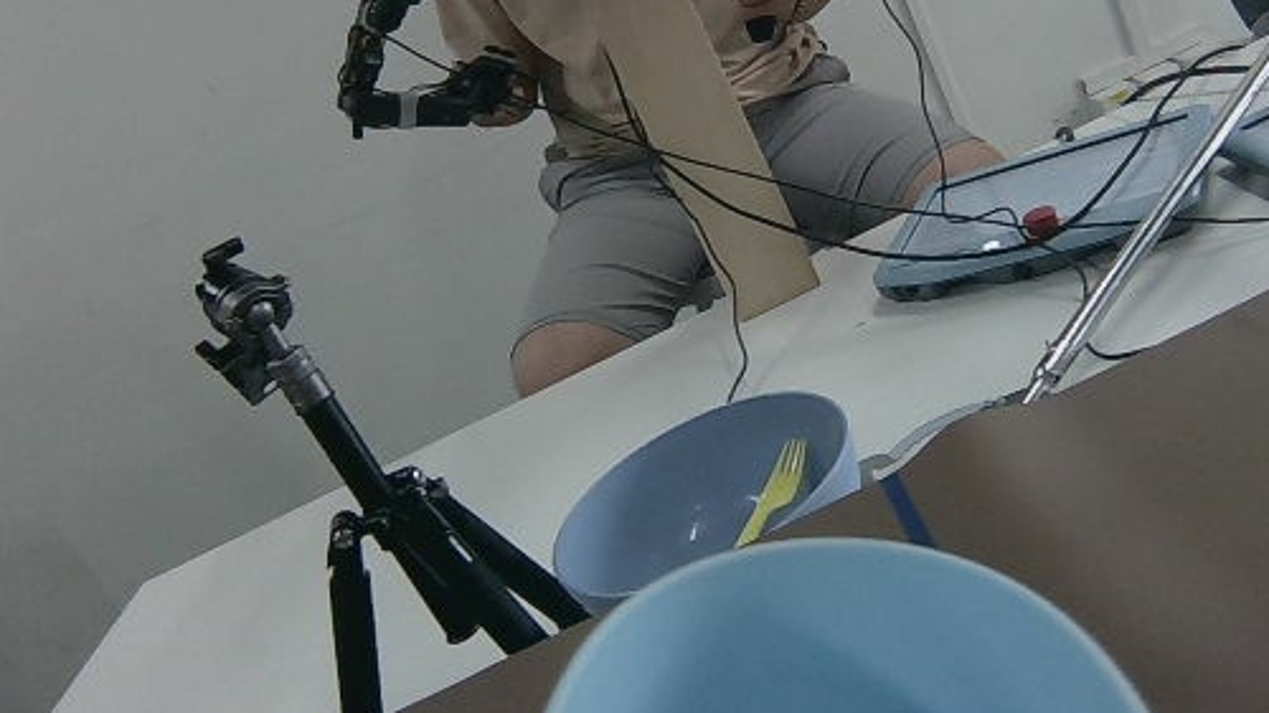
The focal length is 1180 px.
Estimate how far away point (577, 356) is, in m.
1.32
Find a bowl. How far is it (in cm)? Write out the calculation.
Location: (676, 501)
Endpoints: (555, 559), (846, 420)
Span in pixels = √((846 - 555)² + (559 - 420)²) = 322 px
Real span ≈ 19.4 cm
Depth = focal length × real span / span in pixels = 1180 × 19.4 / 322 = 71.1 cm
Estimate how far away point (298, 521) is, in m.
1.26
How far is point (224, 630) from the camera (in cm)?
108.5
